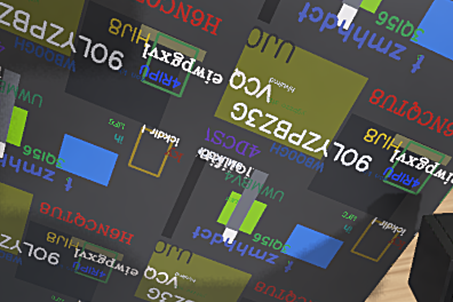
In this image, the spot at pixel x=10, y=114 sits on the gripper's left.
Only counting the approach direction, the book at x=199, y=143 is forward of the fingertip plane by 17 millimetres.
Centering the tool tip on the book at x=199, y=143 calls for a sideways translation of 5 millimetres to the right.
Lining up the fingers on the spot at pixel x=122, y=37 means moving them 9 millimetres to the left and 41 millimetres up.
Distance from the fingertips to the spot at pixel x=174, y=166: 21 millimetres.
Pointing the TCP at the book at x=199, y=143 means moving it in the image up.
The approach depth from the fingertips to the spot at pixel x=10, y=114 is about 21 millimetres.
